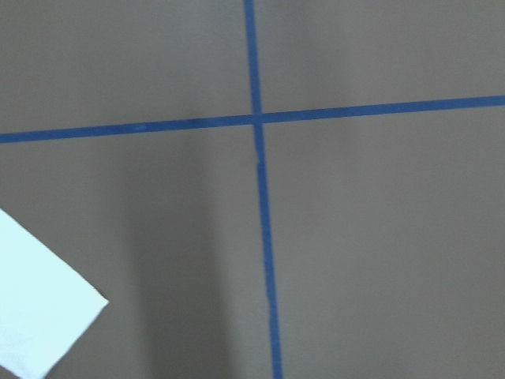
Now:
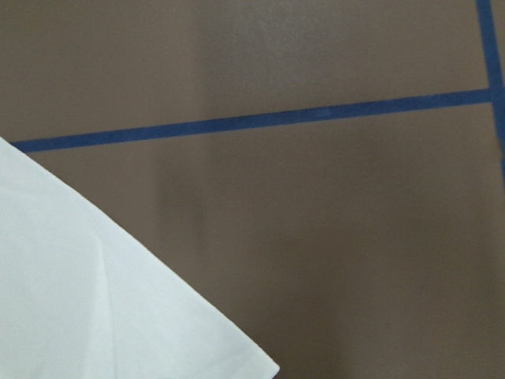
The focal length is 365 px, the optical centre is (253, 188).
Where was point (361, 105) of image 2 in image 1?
[167, 122]
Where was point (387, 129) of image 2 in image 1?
[184, 140]
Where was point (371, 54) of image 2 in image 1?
[175, 87]
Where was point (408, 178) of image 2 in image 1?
[196, 174]
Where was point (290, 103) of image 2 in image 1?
[119, 119]
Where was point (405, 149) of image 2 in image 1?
[195, 154]
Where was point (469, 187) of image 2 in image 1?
[236, 181]
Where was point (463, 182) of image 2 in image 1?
[232, 178]
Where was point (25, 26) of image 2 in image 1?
out of view
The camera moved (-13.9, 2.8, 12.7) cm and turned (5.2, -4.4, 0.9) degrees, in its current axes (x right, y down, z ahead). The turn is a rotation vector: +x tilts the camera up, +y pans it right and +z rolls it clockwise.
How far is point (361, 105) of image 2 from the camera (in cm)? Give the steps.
Match in image 1: (167, 122)
Lens distortion: small
Without the rotation = (167, 122) rotated by (-5.2, 4.4, -0.9) degrees = (196, 158)
Parallax in x = 196 - 361 = -165 px
Pixels from centre = 196 - 253 = -57 px
Depth = (focal length * move right - pixels from centre * move ahead) / parallax = (365 * (-13.9) - (-57) * 12.7) / (-165) = (-5073.5 - (-723.9)) / (-165) = -4349.6 / (-165) = 26.4 cm
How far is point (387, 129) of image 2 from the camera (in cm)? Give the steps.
Match in image 1: (184, 140)
Lens distortion: small
Without the rotation = (184, 140) rotated by (-5.2, 4.4, -0.9) degrees = (213, 175)
Parallax in x = 213 - 387 = -174 px
Pixels from centre = 213 - 253 = -40 px
Depth = (focal length * move right - pixels from centre * move ahead) / parallax = (365 * (-13.9) - (-40) * 12.7) / (-174) = (-5073.5 - (-508)) / (-174) = -4565.5 / (-174) = 26.2 cm
